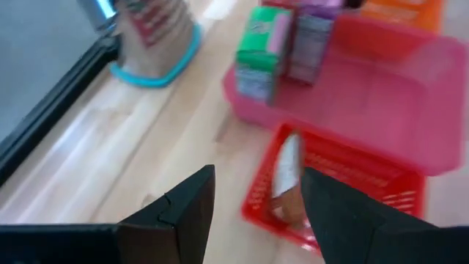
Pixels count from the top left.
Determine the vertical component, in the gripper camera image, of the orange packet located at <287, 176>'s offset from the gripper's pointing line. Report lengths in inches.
1.8 in down.
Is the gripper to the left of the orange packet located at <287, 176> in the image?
Yes.
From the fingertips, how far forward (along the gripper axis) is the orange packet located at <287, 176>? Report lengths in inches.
3.2 in.
